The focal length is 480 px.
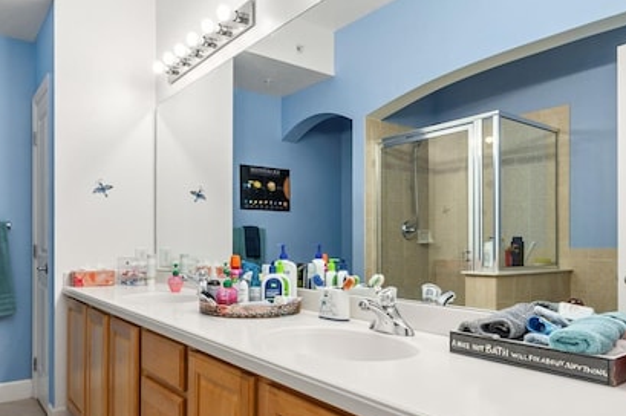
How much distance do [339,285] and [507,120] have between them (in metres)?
0.73

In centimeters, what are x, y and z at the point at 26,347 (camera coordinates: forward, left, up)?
(299, 195, -95)

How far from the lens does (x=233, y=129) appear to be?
7.24 ft

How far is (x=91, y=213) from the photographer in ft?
8.83

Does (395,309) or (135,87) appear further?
(135,87)

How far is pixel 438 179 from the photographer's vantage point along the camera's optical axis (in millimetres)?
1412

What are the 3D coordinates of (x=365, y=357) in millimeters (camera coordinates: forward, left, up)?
(1339, -143, -423)

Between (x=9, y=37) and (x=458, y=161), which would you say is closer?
(x=458, y=161)

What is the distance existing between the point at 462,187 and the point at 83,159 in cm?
220

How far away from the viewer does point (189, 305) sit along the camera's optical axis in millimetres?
1944

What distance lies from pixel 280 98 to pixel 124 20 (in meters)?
1.56

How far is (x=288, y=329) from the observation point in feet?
4.58

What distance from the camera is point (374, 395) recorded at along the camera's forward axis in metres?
0.77

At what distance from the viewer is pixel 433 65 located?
1.45m

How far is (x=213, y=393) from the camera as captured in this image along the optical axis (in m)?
1.18

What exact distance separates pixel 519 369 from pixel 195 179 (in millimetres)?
1925

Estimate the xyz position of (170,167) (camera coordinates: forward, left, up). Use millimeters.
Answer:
(2799, 856, 239)

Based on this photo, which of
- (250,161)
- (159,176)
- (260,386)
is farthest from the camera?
(159,176)

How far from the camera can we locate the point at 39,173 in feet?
9.70

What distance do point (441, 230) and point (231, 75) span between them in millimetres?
1333

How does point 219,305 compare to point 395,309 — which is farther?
point 219,305

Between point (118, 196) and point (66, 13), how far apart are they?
109 cm

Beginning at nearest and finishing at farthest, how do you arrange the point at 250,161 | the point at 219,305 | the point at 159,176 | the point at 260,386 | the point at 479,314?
the point at 260,386 < the point at 479,314 < the point at 219,305 < the point at 250,161 < the point at 159,176
